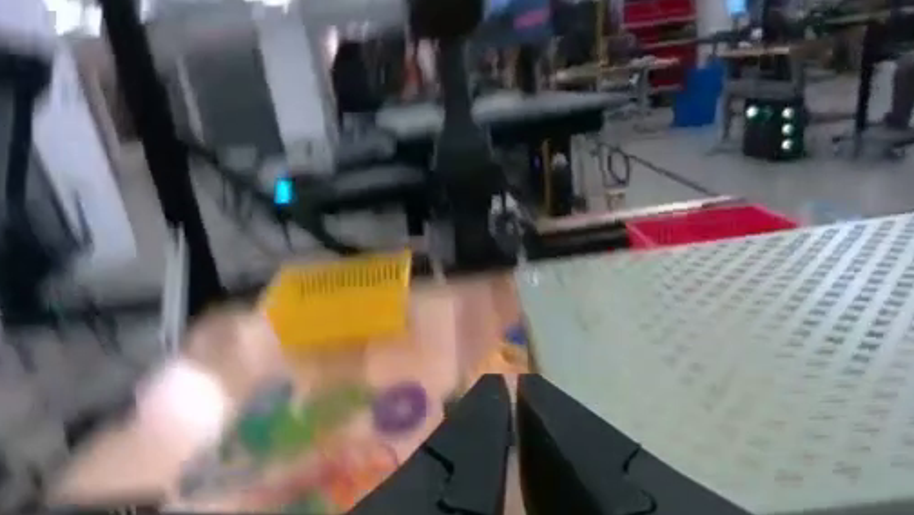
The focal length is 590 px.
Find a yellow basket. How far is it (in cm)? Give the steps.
Location: (336, 301)
Endpoints: (264, 312), (408, 294)
Apparent span = sqrt((408 - 264)^2 + (312 - 294)^2) = 145 px
True span ≈ 14.6 cm
Depth = focal length * true span / apparent span = 590 * 14.6 / 145 = 59.4 cm
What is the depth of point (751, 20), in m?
4.82
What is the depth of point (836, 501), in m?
0.15
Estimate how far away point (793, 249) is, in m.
0.32
